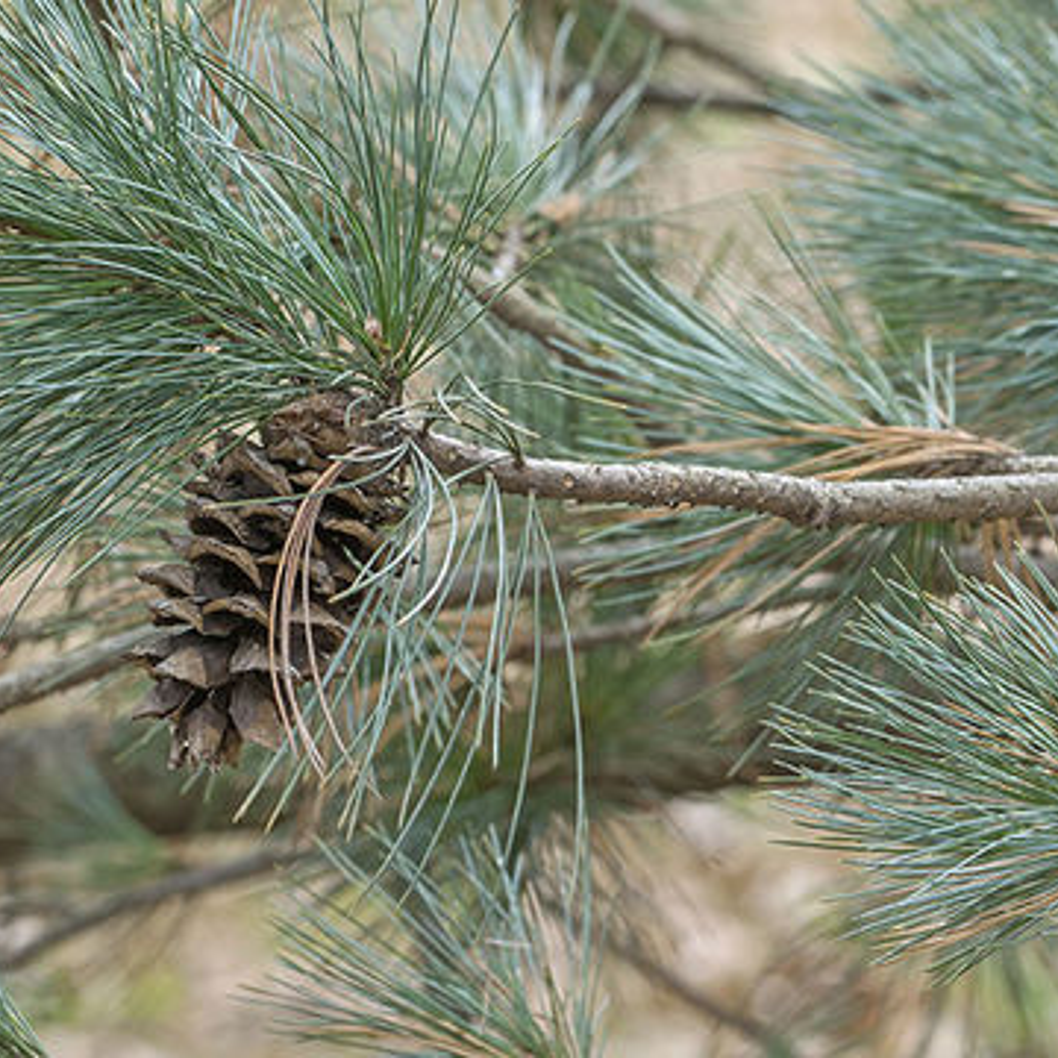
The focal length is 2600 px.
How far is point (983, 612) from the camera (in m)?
0.61
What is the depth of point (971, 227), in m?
0.82
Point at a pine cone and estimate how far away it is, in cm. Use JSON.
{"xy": [245, 580], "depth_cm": 61.6}
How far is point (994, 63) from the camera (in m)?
0.88
